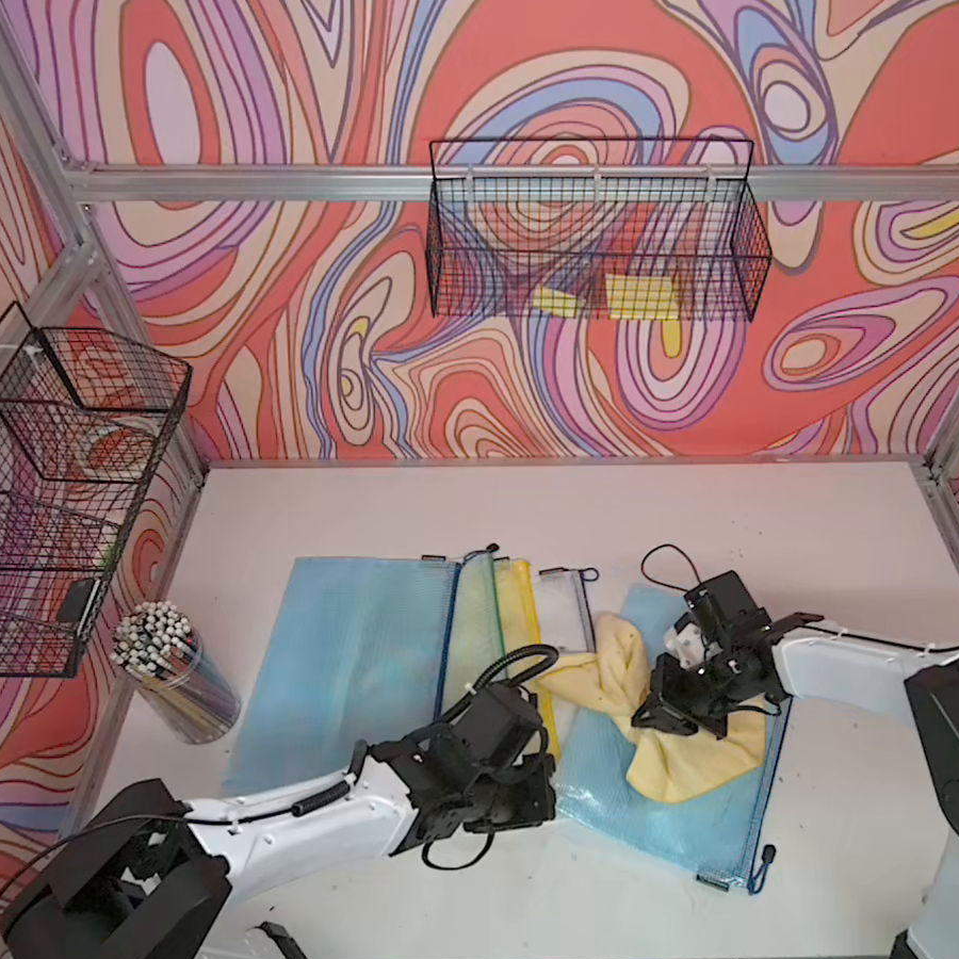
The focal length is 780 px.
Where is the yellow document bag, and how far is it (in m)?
(517, 604), 1.052 m
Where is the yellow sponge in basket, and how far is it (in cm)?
(646, 290), 93.0 cm
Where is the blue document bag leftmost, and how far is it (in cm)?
(351, 656), 101.3 cm
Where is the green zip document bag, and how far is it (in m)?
(475, 640), 1.012 m
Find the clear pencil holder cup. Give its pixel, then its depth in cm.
(158, 647), 80.9 cm
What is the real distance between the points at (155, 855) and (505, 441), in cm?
86.0
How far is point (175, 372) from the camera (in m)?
0.86
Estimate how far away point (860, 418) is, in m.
1.22
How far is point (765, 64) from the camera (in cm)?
84.7
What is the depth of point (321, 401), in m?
1.19
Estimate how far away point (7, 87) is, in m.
0.81
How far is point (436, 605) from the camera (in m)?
1.04
